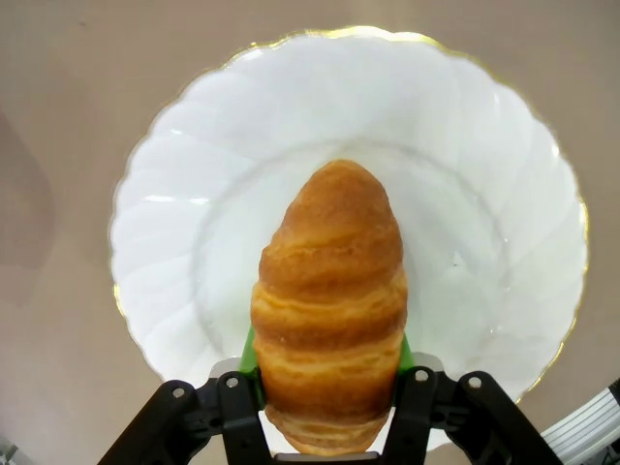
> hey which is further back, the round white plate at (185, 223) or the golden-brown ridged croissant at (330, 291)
Looks like the round white plate.
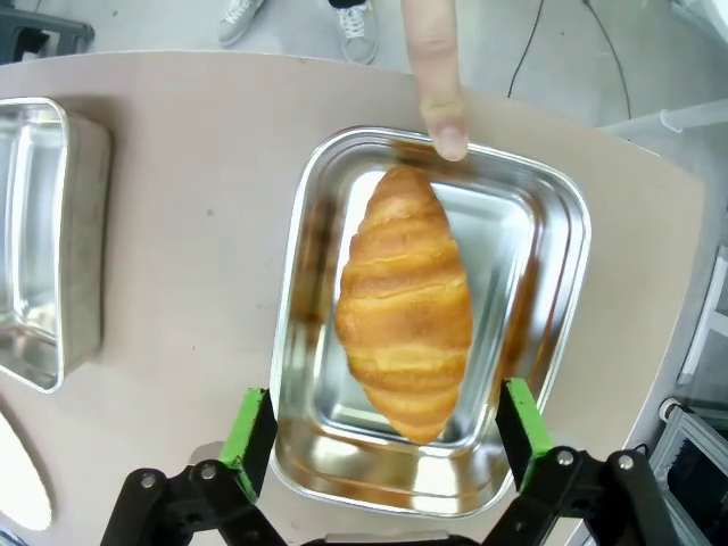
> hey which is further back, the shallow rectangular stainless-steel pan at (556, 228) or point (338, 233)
Looks like point (338, 233).
